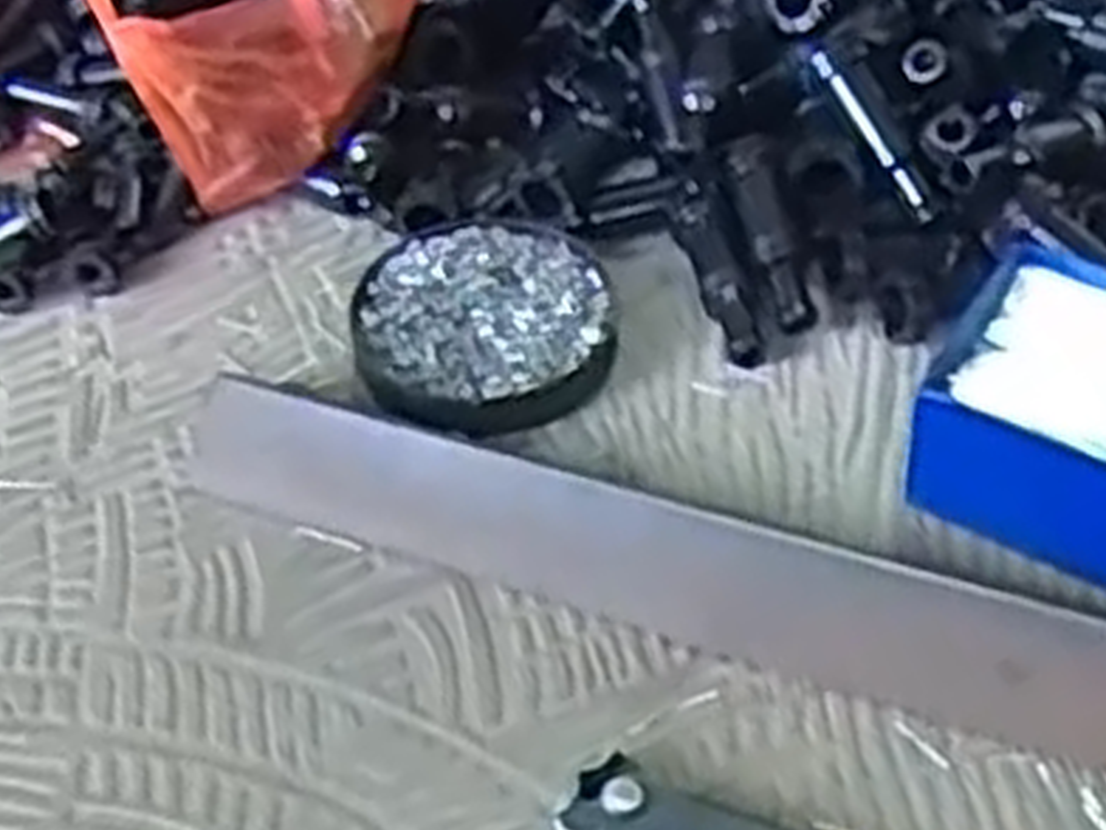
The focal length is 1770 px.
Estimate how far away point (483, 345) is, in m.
0.555
